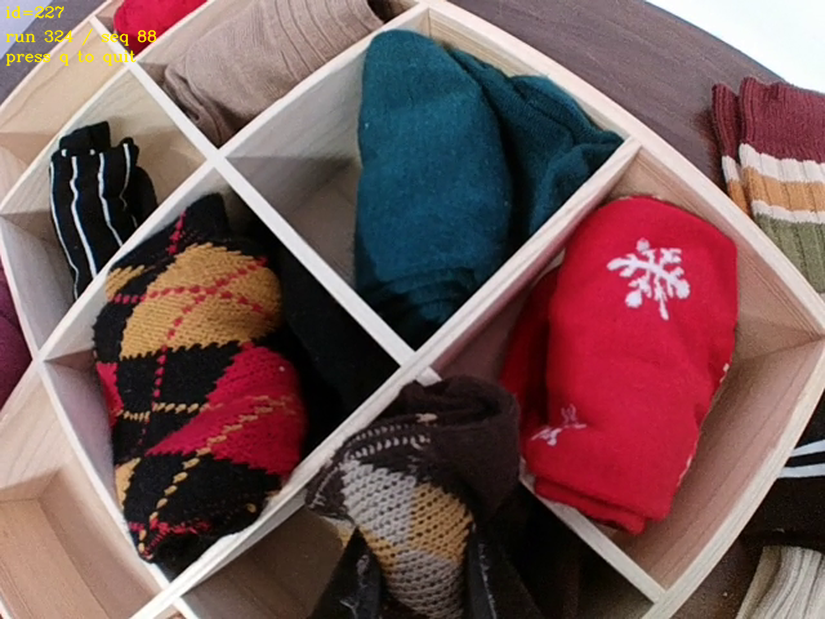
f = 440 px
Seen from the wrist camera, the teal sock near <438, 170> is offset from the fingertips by 4 mm right.
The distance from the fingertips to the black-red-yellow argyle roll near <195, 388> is 65 mm.
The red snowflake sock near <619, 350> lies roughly 62 mm from the fingertips.
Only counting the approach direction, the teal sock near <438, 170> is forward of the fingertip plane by 51 mm.
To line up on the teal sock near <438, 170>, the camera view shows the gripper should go up.
